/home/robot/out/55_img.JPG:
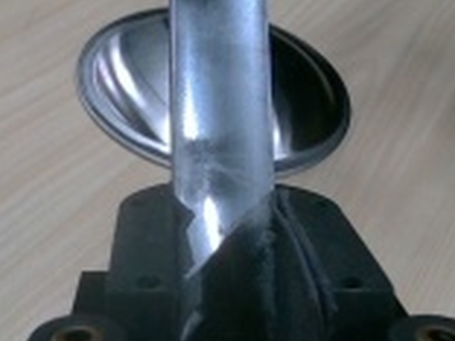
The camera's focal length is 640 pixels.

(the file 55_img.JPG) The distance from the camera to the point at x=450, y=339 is 74 millimetres.
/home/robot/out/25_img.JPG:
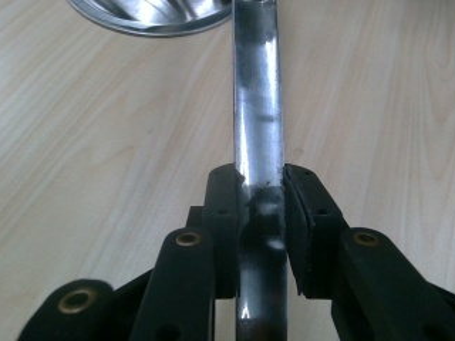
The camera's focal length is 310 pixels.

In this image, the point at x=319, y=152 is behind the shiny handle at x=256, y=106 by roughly 79 millimetres.
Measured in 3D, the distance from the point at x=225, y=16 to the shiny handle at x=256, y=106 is 148 millimetres.
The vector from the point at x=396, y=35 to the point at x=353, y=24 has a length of 34 millimetres.
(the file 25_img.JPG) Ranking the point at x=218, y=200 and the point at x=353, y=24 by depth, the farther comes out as the point at x=353, y=24.
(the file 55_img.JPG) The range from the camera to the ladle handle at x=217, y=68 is 106 millimetres.
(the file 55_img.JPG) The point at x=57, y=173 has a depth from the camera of 276 millimetres.
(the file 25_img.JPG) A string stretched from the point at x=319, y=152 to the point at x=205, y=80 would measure 84 millimetres.
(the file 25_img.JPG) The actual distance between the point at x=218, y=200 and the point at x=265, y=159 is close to 22 millimetres.
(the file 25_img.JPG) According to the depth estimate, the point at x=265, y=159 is 96 millimetres from the camera.
